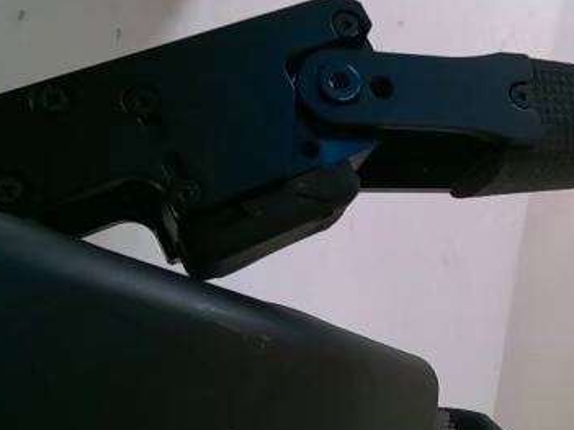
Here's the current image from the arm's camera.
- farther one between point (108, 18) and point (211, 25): Point (211, 25).
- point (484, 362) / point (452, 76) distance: 50.9 cm.
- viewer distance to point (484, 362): 55.5 cm.
